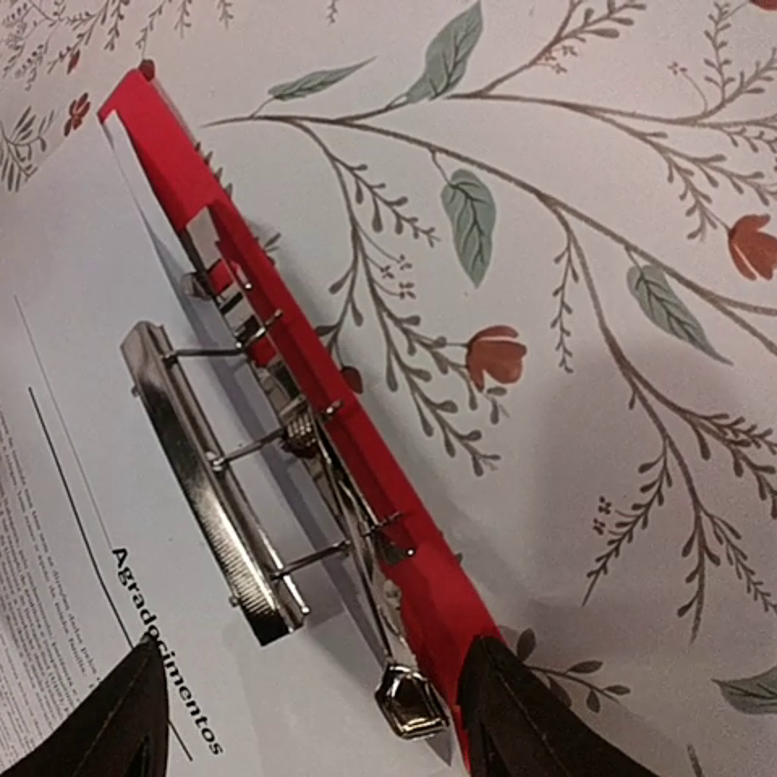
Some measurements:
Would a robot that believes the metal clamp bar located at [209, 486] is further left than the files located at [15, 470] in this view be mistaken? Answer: yes
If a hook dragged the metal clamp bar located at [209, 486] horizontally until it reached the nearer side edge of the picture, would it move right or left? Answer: left
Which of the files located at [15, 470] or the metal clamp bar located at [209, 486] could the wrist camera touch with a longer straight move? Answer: the files
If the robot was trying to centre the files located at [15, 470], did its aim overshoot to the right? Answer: yes
